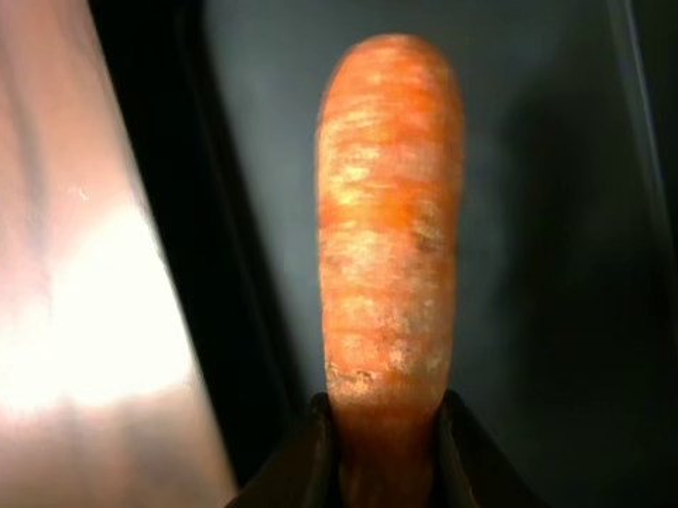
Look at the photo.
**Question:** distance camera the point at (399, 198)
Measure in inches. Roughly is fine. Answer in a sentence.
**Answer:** The point at (399, 198) has a depth from the camera of 3 inches.

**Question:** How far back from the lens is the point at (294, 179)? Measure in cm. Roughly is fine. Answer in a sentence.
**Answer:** From the lens, the point at (294, 179) is about 19 centimeters away.

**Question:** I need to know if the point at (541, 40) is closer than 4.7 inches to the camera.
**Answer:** nope

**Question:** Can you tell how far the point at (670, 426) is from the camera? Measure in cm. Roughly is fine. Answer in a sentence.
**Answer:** The camera sees the point at (670, 426) at a depth of 17 centimeters.

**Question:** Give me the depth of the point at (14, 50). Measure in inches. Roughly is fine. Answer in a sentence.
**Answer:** The point at (14, 50) appears at a camera distance of 8 inches.

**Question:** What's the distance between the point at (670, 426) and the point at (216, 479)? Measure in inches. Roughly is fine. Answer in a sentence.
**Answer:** The real-world distance between the point at (670, 426) and the point at (216, 479) is approximately 8 inches.

